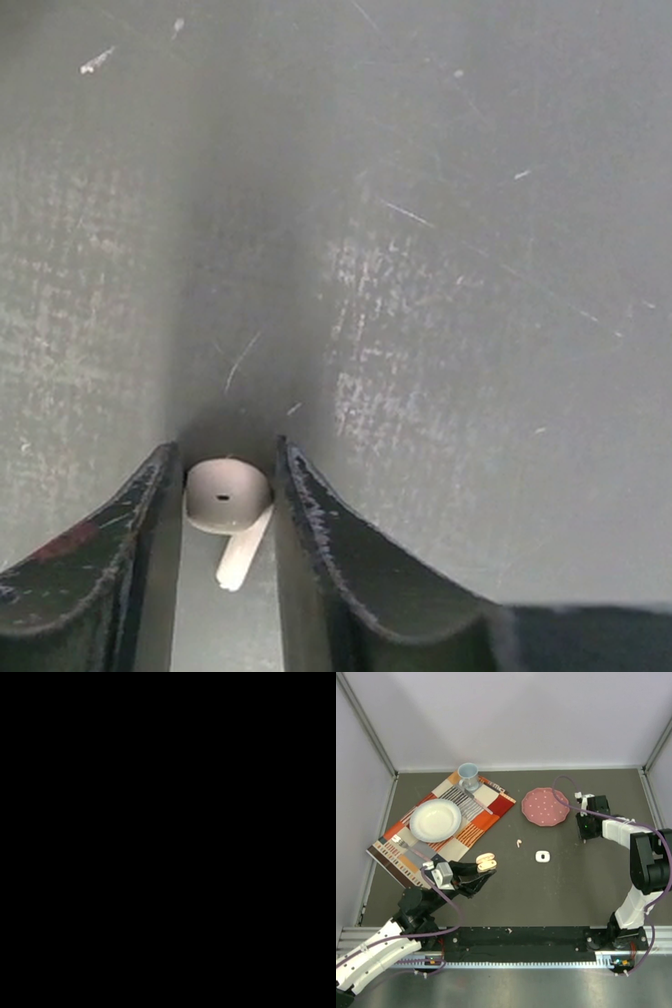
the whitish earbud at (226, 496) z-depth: 14 centimetres
